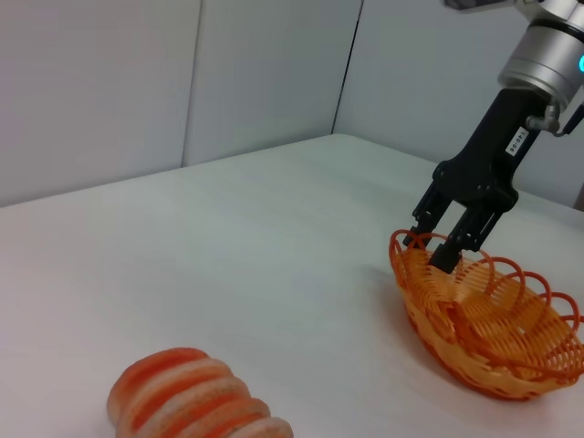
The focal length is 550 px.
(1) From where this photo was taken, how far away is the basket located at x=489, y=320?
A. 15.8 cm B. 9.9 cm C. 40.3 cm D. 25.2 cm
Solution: C.
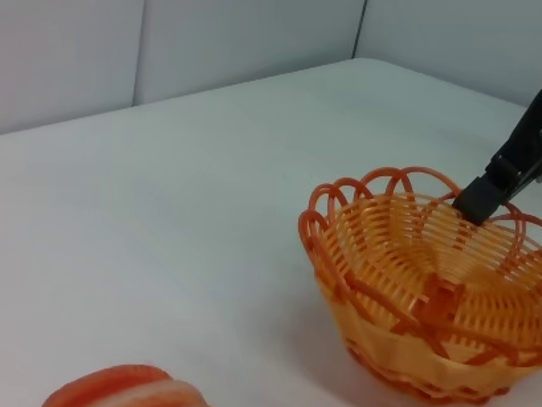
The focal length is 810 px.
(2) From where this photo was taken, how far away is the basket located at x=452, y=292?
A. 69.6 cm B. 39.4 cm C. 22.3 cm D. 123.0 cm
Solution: B.
